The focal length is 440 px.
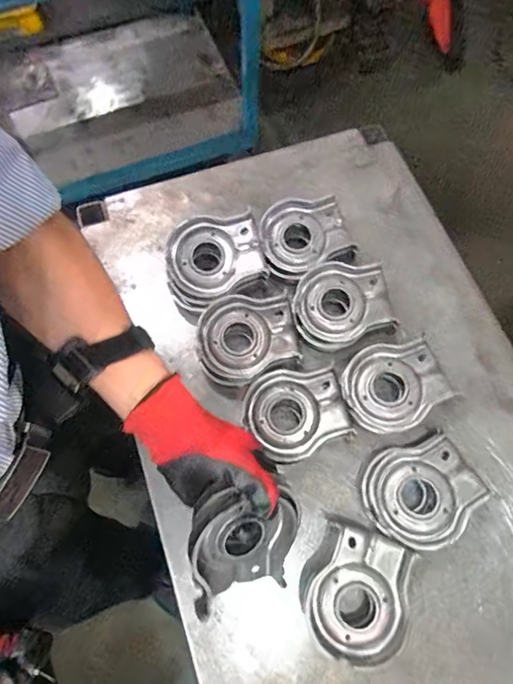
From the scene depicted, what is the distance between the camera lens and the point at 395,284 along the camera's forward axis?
0.632 metres

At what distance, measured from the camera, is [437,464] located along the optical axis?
513 mm

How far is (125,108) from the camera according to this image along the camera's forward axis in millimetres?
1530

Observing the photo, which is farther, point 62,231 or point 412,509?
point 412,509

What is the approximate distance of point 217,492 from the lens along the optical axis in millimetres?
394

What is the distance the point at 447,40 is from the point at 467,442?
6.752 ft

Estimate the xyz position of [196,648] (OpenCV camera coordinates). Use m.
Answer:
(-0.064, 0.324, 0.468)

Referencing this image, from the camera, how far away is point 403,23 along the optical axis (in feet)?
5.906

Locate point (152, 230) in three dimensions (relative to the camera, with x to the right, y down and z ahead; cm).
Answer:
(-15.2, -16.4, 64.9)

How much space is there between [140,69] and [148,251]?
1245mm

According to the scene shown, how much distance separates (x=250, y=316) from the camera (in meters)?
0.562

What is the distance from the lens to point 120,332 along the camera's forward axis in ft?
1.198

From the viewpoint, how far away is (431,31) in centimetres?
186.6

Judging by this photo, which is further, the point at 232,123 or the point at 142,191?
the point at 232,123

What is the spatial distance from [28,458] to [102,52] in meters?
1.655

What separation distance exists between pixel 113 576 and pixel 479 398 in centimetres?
53.1

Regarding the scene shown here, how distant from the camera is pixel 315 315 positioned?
0.578 metres

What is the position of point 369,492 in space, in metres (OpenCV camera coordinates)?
(0.130, 0.174, 0.511)

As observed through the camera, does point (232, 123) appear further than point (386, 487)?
Yes

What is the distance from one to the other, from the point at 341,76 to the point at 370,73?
0.422 feet

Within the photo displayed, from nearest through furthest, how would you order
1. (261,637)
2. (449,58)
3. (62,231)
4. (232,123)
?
(62,231), (261,637), (232,123), (449,58)

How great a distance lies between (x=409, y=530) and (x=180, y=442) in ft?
0.941

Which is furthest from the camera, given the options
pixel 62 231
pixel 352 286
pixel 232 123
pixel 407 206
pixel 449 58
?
pixel 449 58
